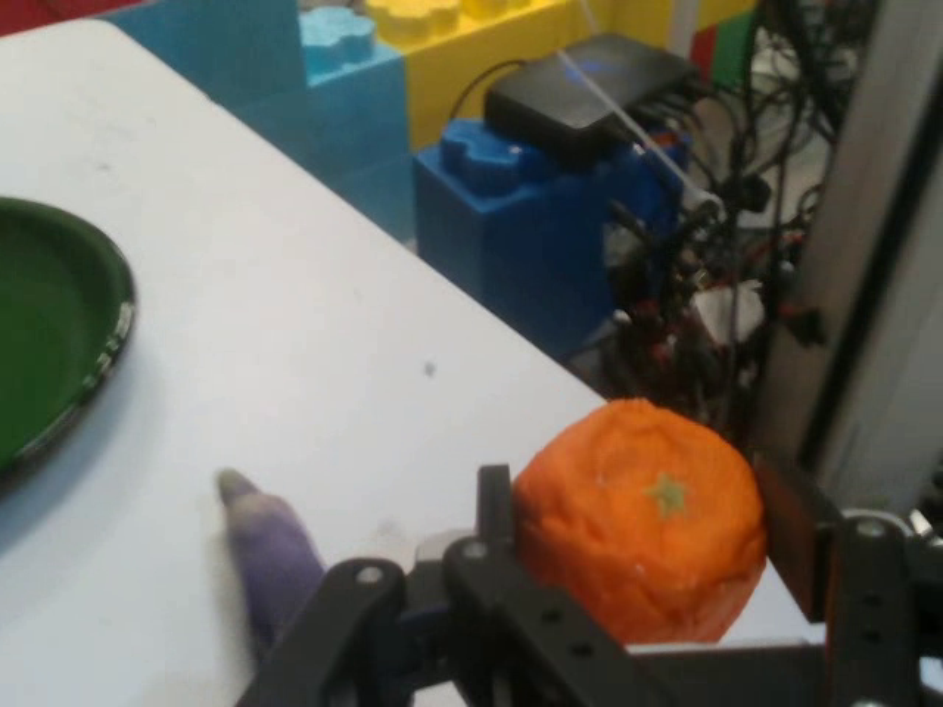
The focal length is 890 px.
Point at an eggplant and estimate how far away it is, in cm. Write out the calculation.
Location: (270, 553)
Edge pixels: (234, 569), (316, 549)
Size in pixels = sqrt((316 - 234)**2 + (569 - 549)**2) = 84 px
Real size ~ 2.5 cm
Depth = focal length * real size / size in pixels = 890 * 2.5 / 84 = 26.5 cm
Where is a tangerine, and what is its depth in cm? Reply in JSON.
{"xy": [644, 516], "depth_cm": 15.9}
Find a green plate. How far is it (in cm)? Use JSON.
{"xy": [58, 339], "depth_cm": 39.4}
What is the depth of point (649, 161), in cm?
96.2
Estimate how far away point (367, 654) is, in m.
0.124
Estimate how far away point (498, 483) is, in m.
0.173
